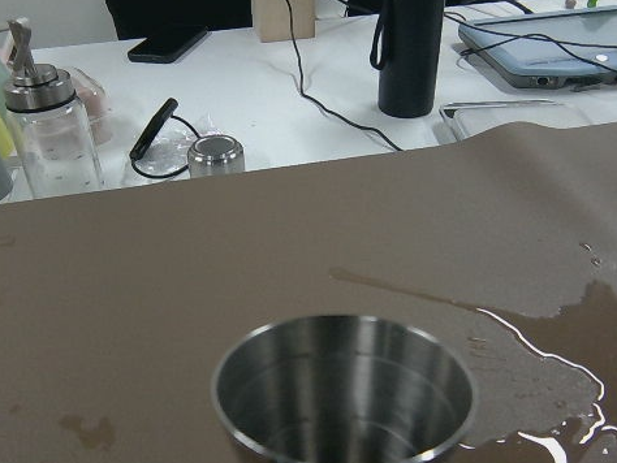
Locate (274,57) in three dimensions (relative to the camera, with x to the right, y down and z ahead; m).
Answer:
(-0.054, -0.272, 0.955)

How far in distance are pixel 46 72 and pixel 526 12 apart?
2.905 ft

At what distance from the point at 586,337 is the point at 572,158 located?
19.1 cm

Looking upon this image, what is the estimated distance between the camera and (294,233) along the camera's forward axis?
39.4 centimetres

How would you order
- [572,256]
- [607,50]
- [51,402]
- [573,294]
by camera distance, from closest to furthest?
[51,402]
[573,294]
[572,256]
[607,50]

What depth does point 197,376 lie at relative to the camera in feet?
0.975

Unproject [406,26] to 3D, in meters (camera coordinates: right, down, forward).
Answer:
(0.113, -0.236, 0.707)

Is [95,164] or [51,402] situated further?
[95,164]

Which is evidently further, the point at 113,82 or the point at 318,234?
the point at 113,82

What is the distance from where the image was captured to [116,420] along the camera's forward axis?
27.7 cm

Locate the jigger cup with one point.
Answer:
(345, 414)

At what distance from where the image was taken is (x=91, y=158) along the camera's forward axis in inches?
19.55

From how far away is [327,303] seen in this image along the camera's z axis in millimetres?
339

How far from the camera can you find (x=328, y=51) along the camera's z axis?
971mm

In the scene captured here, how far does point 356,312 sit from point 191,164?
12.78 inches

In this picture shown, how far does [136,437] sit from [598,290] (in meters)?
0.259

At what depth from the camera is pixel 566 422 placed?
0.898 ft

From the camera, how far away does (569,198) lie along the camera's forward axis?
0.420 m
